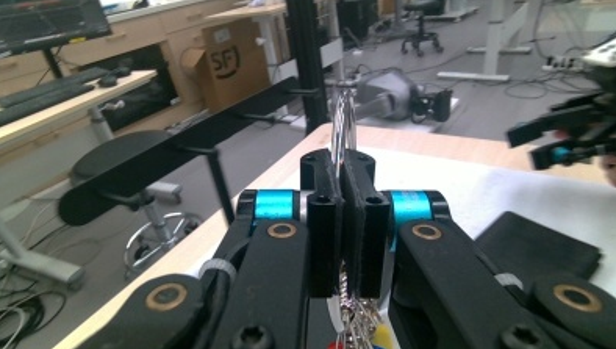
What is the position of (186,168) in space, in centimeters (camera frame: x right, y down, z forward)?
(-72.3, -3.8, 200.6)

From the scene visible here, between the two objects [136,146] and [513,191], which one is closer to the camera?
[513,191]

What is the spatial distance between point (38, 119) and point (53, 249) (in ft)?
2.446

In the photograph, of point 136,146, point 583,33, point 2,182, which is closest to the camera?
point 136,146

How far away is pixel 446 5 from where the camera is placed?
4151 mm

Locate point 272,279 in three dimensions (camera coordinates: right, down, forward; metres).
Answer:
(-0.006, 0.019, 0.061)

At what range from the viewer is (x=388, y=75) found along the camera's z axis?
2028 mm

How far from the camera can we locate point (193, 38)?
252.0 centimetres

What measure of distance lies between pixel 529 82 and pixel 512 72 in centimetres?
24.5

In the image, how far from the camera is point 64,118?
1107 mm

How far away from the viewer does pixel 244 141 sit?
7.313ft

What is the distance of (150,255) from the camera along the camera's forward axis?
52.00 inches

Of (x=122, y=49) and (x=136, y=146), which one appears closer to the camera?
(x=136, y=146)

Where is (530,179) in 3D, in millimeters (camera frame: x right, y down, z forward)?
(300, 6, 457)

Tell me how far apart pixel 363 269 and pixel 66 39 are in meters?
1.720

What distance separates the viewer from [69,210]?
0.201m

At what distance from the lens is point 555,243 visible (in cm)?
33.5

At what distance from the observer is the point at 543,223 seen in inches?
15.25

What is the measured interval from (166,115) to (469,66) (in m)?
2.477

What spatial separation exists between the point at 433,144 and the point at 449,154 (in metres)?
0.042

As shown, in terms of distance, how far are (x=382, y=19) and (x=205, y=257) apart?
4.266 meters

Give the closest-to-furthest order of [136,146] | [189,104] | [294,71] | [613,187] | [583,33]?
[613,187], [136,146], [294,71], [189,104], [583,33]
